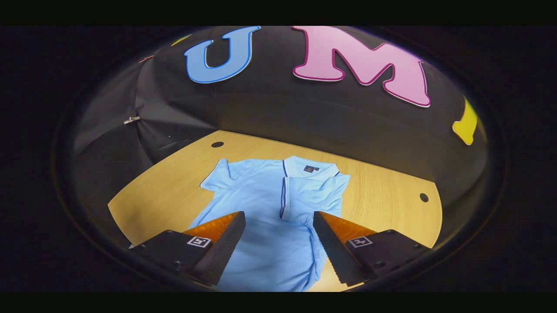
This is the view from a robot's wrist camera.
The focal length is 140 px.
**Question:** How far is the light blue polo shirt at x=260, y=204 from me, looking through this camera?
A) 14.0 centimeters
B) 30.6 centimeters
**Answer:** B

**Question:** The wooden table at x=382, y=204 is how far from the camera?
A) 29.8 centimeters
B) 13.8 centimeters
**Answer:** A

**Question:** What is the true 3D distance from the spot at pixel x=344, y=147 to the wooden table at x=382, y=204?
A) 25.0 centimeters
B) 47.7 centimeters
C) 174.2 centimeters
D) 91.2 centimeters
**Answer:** A

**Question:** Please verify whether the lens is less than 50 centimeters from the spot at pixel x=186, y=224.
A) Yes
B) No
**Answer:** A

